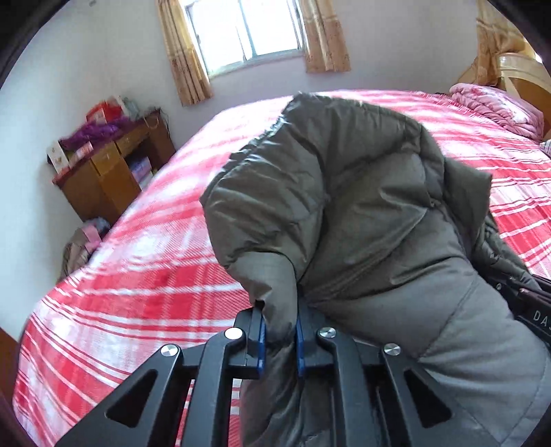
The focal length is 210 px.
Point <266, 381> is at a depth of 80 mm.
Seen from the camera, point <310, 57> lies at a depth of 1397 mm.
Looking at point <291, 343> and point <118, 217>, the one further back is point <118, 217>.
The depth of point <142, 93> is 1520 mm.
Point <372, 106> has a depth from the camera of 126 mm.
